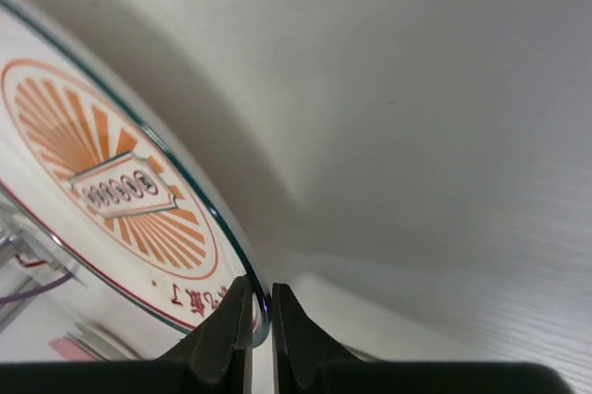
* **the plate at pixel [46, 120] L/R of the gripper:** Left
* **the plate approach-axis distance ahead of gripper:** 0.06 m
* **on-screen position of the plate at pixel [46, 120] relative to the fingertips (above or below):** Above
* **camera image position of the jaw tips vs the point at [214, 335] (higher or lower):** Higher
